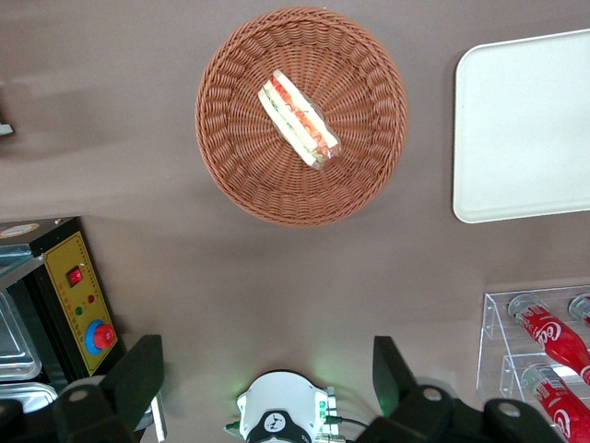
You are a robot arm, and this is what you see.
Hey, the gripper's getting a bit close to the sandwich — which way should it scoot sideways to line up?
Answer: Right
Is the round reddish-brown basket @ (238, 170) at a distance of more than 80cm from the gripper's fingertips, in a straight line? Write 1 for yes and 0 for no.
Answer: 0
